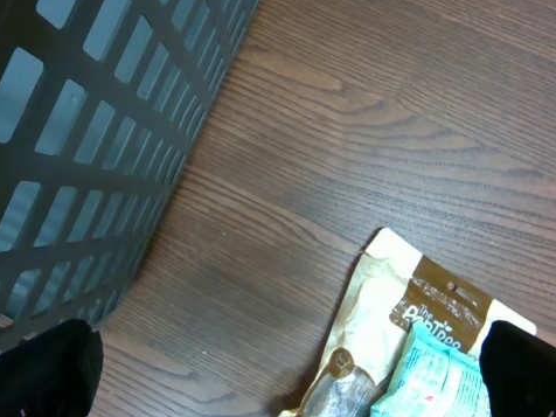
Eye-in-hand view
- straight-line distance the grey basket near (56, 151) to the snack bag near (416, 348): 274 millimeters
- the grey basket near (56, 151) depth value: 129 millimeters
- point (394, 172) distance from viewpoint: 327 millimeters
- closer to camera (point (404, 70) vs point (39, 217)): point (39, 217)
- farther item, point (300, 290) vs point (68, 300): point (300, 290)
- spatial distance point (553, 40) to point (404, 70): 128 millimeters
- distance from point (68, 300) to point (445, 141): 304 millimeters
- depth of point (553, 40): 323 millimeters
